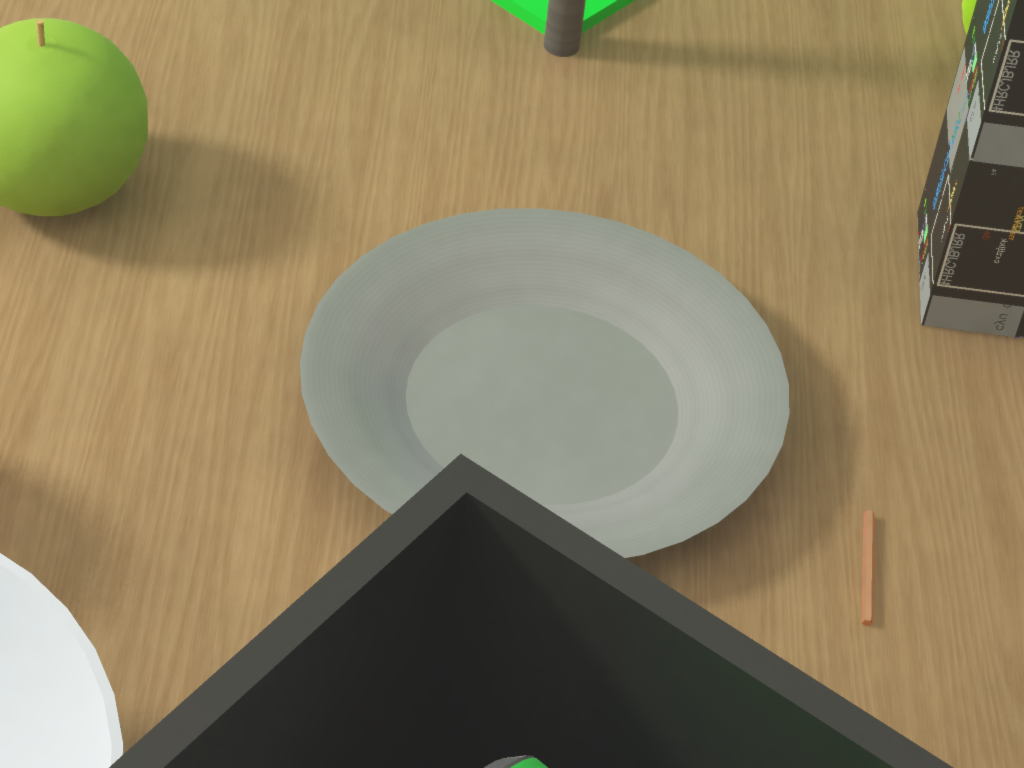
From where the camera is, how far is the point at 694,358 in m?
0.82

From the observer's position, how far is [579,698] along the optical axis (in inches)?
22.61

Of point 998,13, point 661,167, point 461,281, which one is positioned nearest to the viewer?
point 998,13

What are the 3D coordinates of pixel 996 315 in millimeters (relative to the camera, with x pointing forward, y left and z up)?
(847, -176, 25)

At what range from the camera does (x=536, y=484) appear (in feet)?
2.56

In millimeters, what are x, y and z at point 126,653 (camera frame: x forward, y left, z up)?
(724, 119, -84)

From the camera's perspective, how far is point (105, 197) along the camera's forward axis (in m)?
0.84

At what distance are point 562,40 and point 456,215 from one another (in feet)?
0.41

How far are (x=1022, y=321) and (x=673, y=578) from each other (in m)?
0.18

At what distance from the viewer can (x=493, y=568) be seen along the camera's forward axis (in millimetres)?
566

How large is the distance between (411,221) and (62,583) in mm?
209

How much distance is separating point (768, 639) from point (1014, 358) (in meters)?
0.17

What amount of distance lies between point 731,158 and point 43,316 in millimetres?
274

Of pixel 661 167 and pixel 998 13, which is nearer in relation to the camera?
pixel 998 13

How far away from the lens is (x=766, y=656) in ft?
1.74

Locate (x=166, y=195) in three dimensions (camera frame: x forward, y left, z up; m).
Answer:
(0.870, 0.129, 0.070)

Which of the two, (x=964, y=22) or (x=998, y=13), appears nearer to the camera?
(x=998, y=13)

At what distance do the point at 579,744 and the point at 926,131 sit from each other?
0.42m

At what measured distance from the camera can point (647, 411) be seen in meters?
0.81

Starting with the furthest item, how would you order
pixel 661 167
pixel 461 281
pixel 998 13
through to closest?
pixel 661 167, pixel 461 281, pixel 998 13

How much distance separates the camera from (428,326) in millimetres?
825

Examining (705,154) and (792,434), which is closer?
(792,434)

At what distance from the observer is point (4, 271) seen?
0.83m
